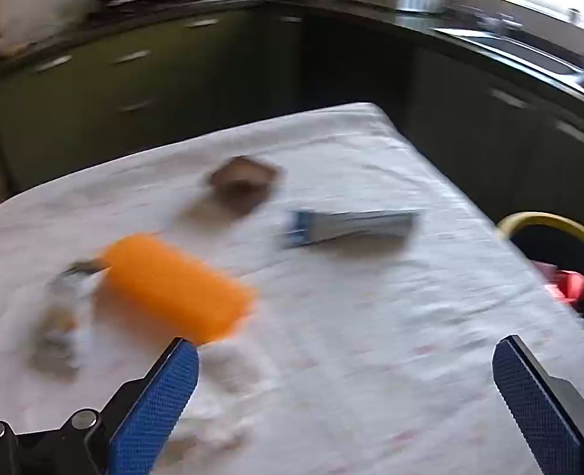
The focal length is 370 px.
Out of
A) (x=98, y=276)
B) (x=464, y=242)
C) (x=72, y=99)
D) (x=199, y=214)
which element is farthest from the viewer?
(x=72, y=99)

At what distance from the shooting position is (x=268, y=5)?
4.519ft

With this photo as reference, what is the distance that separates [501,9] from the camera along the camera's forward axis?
1.024 meters

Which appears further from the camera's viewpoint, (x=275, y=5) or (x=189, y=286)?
(x=275, y=5)

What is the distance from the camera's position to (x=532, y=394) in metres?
0.074

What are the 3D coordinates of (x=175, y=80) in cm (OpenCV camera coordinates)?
(-51.4, -66.0, 140.4)

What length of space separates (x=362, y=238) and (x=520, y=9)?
130.0 cm

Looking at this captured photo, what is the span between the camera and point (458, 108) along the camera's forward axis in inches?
33.87

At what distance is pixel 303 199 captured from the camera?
1.313 feet

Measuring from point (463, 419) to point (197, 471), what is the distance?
0.188 m

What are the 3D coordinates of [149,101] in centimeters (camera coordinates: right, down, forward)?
(-62.0, -57.1, 139.2)

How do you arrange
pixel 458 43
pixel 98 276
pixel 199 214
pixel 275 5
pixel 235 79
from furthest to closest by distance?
pixel 235 79 → pixel 275 5 → pixel 458 43 → pixel 199 214 → pixel 98 276

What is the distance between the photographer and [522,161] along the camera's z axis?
753mm

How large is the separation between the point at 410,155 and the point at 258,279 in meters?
0.290

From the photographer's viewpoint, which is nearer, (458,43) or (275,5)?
(458,43)

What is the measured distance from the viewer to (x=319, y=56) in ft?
4.117

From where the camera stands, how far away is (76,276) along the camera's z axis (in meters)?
0.275

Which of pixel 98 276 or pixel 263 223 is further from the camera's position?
pixel 263 223

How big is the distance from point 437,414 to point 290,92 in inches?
59.67

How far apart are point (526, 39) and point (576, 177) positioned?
728 mm

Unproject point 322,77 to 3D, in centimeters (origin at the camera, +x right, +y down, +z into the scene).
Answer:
(10.4, -61.0, 129.5)

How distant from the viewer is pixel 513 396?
0.085 metres

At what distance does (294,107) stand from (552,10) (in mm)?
1164
